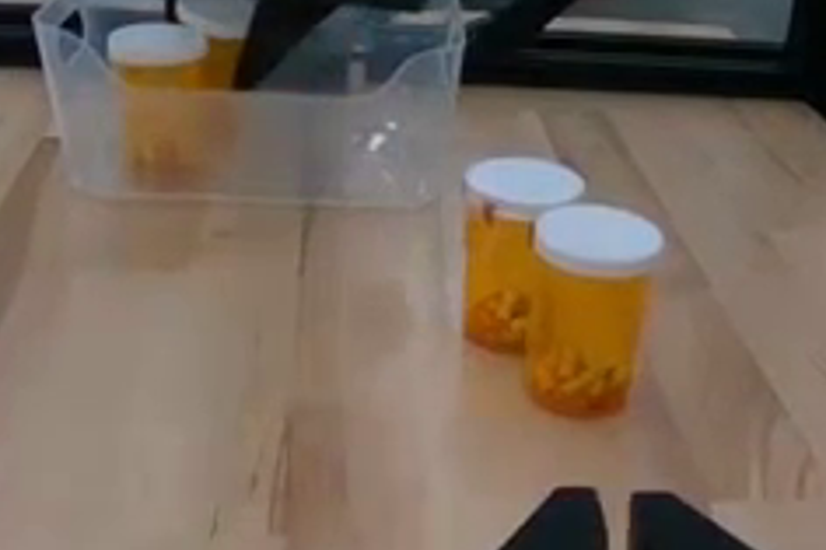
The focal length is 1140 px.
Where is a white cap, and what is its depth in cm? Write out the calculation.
Location: (593, 239)
Edge pixels: (537, 239), (663, 239)
Apparent span = 663 - 537 = 126 px
Physical span ≈ 4.4 cm
Distance = focal length · physical span / apparent span = 1140 · 4.4 / 126 = 39.8 cm
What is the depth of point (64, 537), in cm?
34.0
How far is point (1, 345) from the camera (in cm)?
42.9
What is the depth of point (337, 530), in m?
0.355
